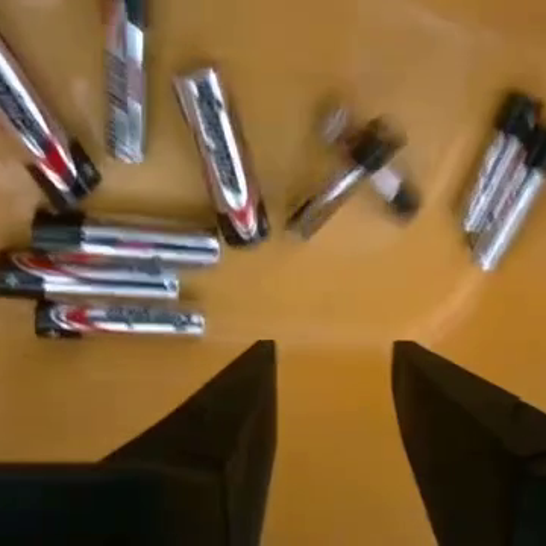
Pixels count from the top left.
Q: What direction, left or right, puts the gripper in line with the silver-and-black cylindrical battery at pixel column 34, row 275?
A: Left for the silver-and-black cylindrical battery at pixel column 34, row 275.
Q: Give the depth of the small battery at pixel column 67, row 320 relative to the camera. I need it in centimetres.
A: Maybe 13.9 cm.
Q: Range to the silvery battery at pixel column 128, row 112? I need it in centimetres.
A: I'd say 12.1 cm.
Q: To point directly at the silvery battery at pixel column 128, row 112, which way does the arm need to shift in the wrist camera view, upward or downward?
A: The gripper should go up.
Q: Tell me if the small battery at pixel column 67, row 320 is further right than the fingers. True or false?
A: False
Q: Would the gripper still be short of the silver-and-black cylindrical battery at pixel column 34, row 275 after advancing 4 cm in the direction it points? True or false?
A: False
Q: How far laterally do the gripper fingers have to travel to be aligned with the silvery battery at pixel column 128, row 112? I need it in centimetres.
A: From here, 5.0 cm to the left.
